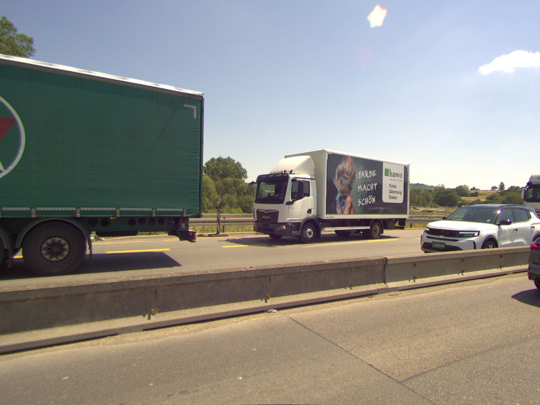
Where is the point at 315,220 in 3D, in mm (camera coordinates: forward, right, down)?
(13179, 1803, 708)

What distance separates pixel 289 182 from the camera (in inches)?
481

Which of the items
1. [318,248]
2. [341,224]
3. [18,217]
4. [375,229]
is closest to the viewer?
[18,217]

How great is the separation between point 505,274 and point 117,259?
8.05m

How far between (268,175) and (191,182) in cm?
565

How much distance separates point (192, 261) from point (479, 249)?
6.57m

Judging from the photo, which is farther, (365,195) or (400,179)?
(400,179)

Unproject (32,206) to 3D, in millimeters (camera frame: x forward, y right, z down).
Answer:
(6441, -4457, 73)

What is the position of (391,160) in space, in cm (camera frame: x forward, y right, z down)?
(1572, 585, -193)

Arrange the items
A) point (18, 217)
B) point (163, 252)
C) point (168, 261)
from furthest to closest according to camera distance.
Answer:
point (163, 252) > point (168, 261) > point (18, 217)

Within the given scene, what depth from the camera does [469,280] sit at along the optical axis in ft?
21.6

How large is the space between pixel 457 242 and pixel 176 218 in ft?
23.9

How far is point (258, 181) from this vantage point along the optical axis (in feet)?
45.1

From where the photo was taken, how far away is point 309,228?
12702 millimetres

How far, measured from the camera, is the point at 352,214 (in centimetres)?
1404

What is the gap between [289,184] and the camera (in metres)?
12.2

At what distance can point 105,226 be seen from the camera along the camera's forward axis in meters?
7.60

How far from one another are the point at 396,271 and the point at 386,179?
10.3 metres

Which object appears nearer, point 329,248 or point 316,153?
point 329,248

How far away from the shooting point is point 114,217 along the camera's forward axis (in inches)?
288

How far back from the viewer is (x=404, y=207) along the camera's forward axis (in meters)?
16.5

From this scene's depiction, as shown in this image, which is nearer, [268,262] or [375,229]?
[268,262]

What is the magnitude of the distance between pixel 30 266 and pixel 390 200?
13.8 metres
